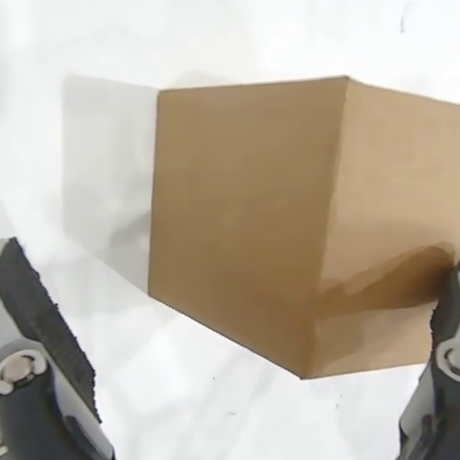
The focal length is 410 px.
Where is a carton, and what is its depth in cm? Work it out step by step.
Pixel: (333, 232)
Edges: (298, 376), (365, 85)
Apparent span = sqrt((365 - 298)**2 + (376 - 85)**2) = 299 px
Real span ~ 7.8 cm
Depth = focal length * real span / apparent span = 410 * 7.8 / 299 = 10.7 cm
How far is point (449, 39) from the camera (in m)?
0.322
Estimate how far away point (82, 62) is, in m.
0.127
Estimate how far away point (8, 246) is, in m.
0.097
